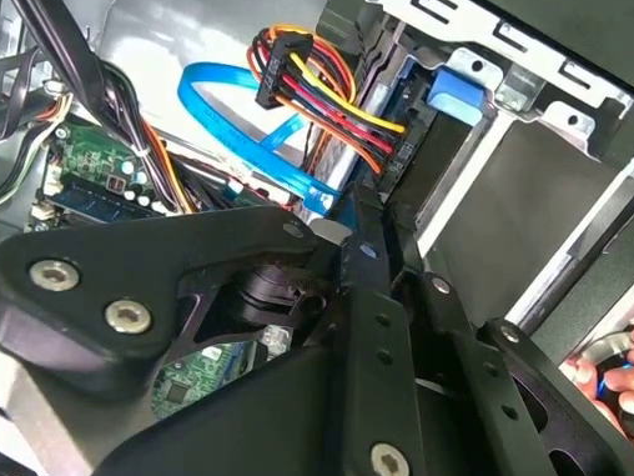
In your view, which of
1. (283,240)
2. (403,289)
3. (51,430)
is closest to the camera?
(51,430)

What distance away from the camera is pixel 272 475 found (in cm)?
6.1

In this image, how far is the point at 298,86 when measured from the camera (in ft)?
0.516

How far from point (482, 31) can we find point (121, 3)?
234 mm

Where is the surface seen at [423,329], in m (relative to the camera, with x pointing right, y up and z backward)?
(0.024, -0.021, -0.111)

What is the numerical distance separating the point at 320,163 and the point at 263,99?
0.079 m

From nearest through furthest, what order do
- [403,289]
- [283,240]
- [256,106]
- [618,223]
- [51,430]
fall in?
1. [51,430]
2. [283,240]
3. [403,289]
4. [618,223]
5. [256,106]

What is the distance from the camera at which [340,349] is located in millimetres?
83

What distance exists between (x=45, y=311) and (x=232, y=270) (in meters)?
0.036

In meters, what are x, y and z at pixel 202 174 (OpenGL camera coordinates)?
(-0.061, 0.034, -0.272)

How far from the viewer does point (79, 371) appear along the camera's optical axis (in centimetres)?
6.6

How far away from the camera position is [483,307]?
0.227 meters

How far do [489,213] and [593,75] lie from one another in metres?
0.136

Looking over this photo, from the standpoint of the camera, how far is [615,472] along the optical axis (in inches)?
3.29

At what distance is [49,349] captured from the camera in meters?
0.065

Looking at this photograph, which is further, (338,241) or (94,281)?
(338,241)

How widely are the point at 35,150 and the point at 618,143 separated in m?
0.310

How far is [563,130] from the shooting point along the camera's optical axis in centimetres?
15.3

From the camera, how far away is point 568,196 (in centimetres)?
18.6

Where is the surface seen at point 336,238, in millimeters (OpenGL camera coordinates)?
(5, 0, -125)

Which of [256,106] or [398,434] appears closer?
[398,434]

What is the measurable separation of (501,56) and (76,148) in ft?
0.863

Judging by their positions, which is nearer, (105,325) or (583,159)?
(105,325)
